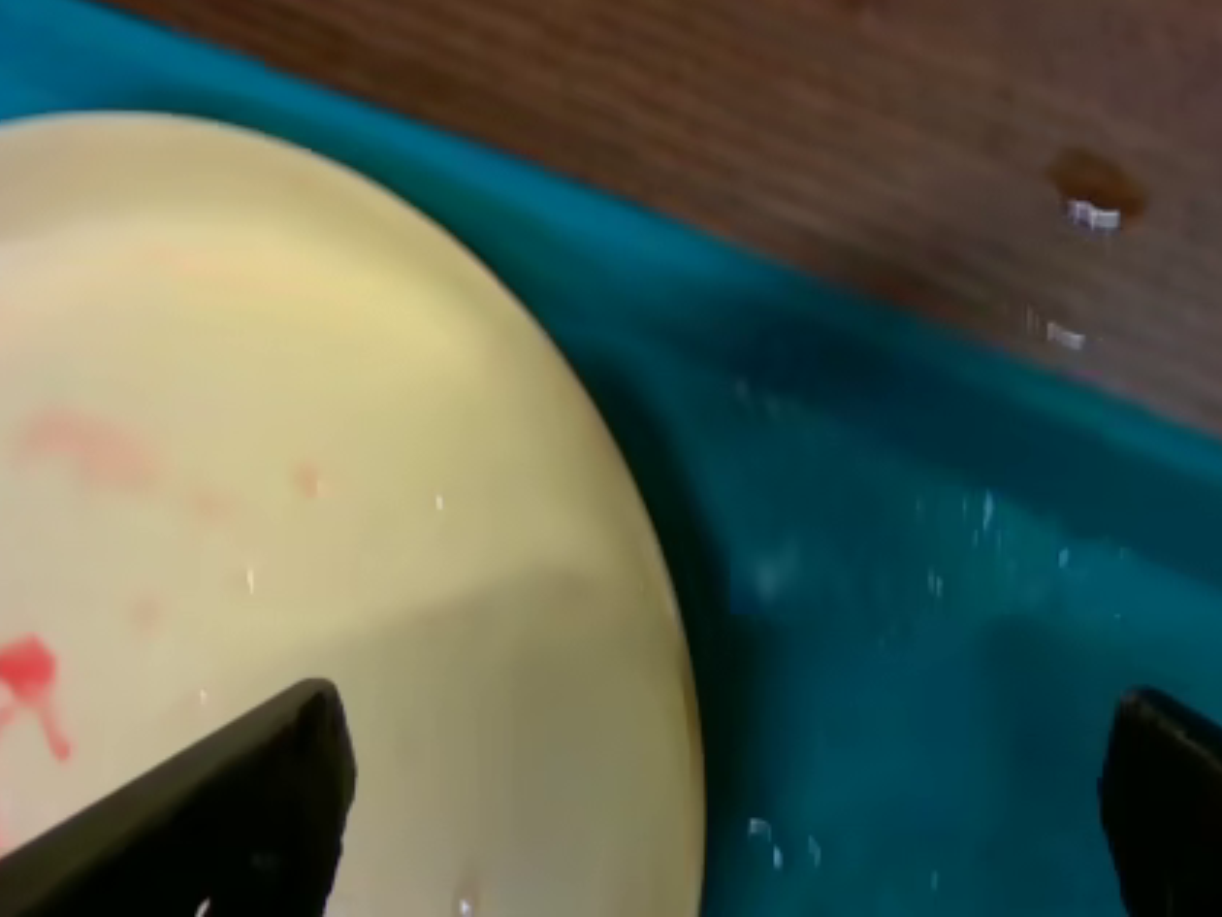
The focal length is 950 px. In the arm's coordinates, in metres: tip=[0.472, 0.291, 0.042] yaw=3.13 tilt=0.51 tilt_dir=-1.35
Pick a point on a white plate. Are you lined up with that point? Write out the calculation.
White plate: at (210, 452)
Where the gripper would land: (758, 648)
Offset right in the image ≈ -0.081 m
Offset up in the image ≈ 0.028 m
Image right, in the arm's axes = (cos(yaw), sin(yaw)) = (cos(3.13), sin(3.13)) = (-1.000, 0.012)
Image up, in the arm's axes = (-sin(yaw), cos(yaw)) = (-0.012, -1.000)
Move = offset right · image right + offset up · image up = -0.081 · (-1.000, 0.012) + 0.028 · (-0.012, -1.000) = (0.081, -0.029) m
Target = tip + move = (0.472, 0.291) + (0.081, -0.029) = (0.553, 0.262) m
Length of the move = √(0.081² + (-0.029)²) = 0.086 m
Lined up (within 0.02 m)? 0.086 ≥ 0.02, so no
